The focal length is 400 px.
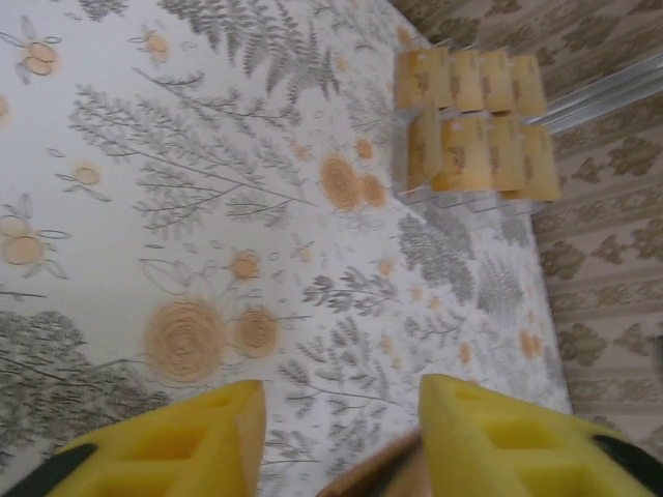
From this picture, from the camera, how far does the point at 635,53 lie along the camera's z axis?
1.999 ft

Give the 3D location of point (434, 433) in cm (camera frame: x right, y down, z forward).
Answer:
(2.0, 3.7, 8.1)

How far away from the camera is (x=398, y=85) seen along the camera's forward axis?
0.43 meters

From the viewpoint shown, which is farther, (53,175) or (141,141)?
(141,141)

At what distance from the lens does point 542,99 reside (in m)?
0.41

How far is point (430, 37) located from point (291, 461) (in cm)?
54.4

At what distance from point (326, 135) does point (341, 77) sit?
73 mm

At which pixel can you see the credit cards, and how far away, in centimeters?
(471, 124), 39.3 centimeters

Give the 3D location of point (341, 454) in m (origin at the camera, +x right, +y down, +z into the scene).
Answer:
(0.004, 0.128, 0.250)

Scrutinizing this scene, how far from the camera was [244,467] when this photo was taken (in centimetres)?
7.6

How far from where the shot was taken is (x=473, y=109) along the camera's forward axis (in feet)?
1.32

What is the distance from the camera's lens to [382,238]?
0.34m

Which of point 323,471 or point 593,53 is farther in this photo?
point 593,53

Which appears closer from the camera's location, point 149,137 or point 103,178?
point 103,178

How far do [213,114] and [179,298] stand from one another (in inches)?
4.50

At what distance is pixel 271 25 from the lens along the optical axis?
0.30 meters

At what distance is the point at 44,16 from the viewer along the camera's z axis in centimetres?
18.4

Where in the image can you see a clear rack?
(461, 199)
